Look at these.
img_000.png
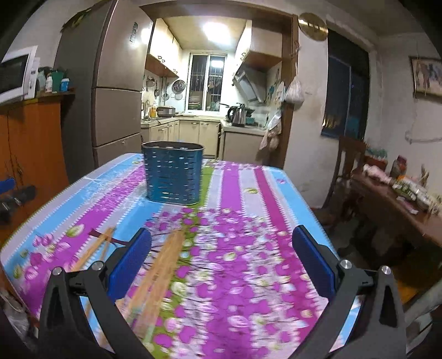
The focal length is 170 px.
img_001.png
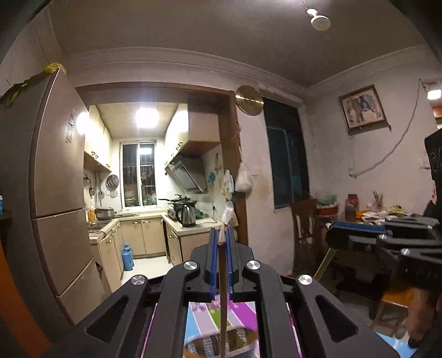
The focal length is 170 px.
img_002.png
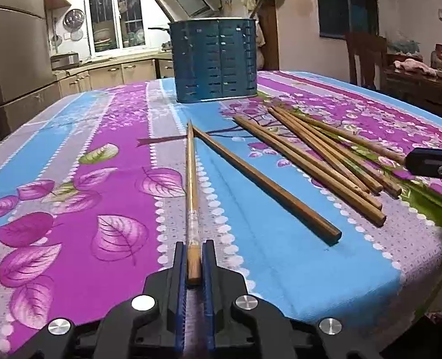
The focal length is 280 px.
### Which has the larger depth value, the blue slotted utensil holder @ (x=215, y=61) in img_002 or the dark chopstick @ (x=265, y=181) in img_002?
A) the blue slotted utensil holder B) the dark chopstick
A) the blue slotted utensil holder

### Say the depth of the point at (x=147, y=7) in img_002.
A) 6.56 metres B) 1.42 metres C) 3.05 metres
C) 3.05 metres

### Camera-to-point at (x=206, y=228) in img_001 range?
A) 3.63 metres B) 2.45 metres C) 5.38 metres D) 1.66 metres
D) 1.66 metres

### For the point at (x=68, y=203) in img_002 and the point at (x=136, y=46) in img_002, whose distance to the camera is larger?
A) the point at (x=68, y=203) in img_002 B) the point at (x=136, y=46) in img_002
B) the point at (x=136, y=46) in img_002

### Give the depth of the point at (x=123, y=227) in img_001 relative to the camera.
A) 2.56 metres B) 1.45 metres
A) 2.56 metres

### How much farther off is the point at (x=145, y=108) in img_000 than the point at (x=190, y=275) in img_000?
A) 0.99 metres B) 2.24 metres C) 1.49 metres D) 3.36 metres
B) 2.24 metres

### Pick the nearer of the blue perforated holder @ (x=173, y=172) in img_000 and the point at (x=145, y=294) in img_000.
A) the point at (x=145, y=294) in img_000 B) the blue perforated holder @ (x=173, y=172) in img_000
A) the point at (x=145, y=294) in img_000

